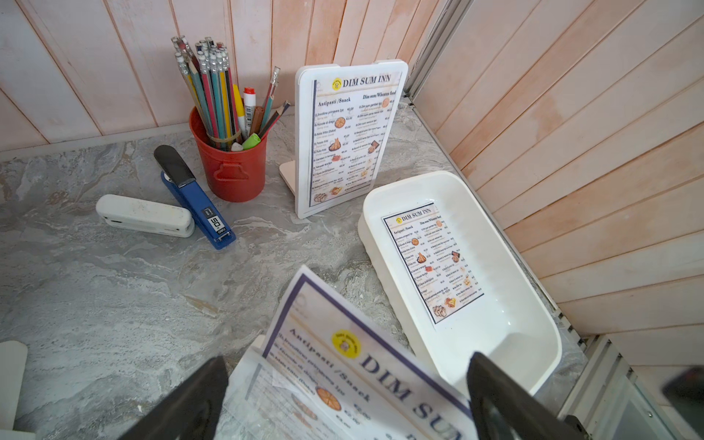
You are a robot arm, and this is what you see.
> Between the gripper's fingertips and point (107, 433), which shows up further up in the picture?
In the picture, the gripper's fingertips appear further up.
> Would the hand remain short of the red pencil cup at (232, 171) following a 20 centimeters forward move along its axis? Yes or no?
Yes.
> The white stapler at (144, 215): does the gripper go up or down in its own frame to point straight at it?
To aim directly at the white stapler at (144, 215), the end effector must shift, in its own frame, down.
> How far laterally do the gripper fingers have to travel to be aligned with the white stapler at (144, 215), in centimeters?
Roughly 25.5 centimeters to the left for the white stapler at (144, 215).
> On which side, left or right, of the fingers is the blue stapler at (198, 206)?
My answer: left.
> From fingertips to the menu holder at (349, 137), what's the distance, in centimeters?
I'd put it at 30.7 centimeters.
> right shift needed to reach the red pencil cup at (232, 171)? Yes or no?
No.
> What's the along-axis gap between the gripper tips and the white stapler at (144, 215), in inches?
About 8.8 inches, forward only.
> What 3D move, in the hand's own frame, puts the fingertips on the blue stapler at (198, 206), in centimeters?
The TCP reaches the blue stapler at (198, 206) after a tool-frame translation of 19.8 centimeters to the left, 4.1 centimeters down and 24.5 centimeters forward.
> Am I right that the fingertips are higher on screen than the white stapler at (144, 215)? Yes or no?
No.
